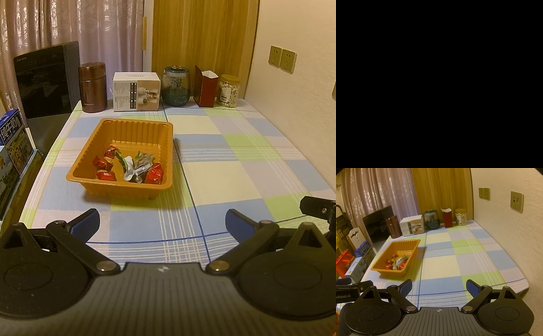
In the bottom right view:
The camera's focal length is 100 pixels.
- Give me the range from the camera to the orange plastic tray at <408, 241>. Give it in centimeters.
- ~57.9 cm.
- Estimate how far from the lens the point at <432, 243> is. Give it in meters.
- ~0.630 m.
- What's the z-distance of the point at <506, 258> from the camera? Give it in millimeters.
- ~421 mm.
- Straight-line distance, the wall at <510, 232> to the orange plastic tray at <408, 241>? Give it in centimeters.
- ~59.2 cm.
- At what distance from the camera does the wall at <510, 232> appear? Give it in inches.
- ~15.2 in.
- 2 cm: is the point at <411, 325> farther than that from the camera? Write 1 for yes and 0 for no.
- 1
